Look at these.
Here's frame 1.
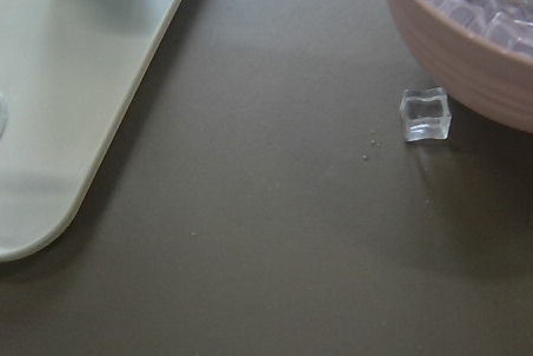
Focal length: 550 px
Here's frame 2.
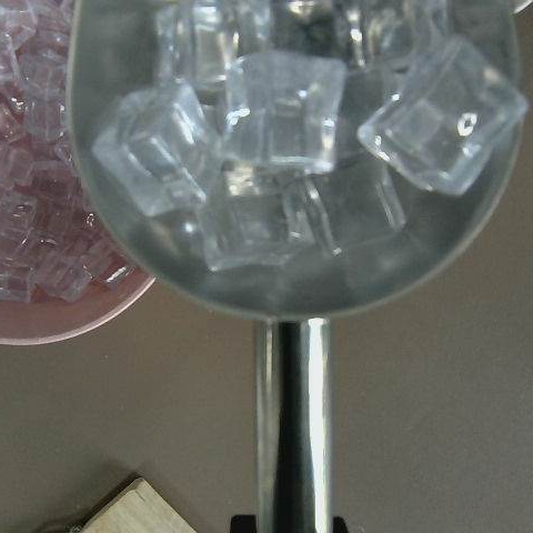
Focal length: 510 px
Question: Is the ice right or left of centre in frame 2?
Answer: Right

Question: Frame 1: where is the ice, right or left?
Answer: Right

